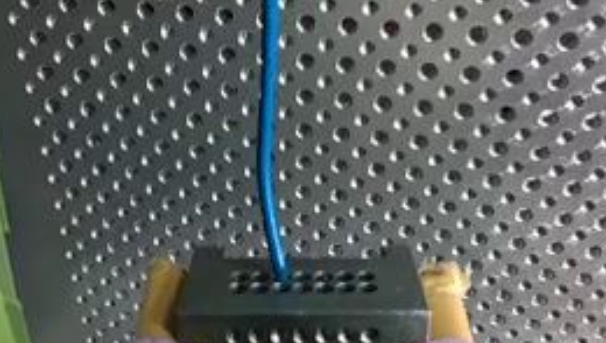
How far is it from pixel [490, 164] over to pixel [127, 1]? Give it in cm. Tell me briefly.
Close to 20.1 cm.
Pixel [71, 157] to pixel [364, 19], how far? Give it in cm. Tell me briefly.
Around 19.0 cm, point to point.
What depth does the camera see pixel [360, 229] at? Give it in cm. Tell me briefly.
Looks like 40.3 cm.
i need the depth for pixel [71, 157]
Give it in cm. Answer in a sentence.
It's roughly 40.6 cm from the lens.
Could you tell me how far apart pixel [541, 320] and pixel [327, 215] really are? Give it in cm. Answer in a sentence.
It's about 14.5 cm.
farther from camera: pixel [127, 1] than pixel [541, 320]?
No.
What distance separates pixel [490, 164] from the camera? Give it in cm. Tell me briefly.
36.5 cm from the camera.
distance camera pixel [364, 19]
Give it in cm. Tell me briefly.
Approximately 33.2 cm.
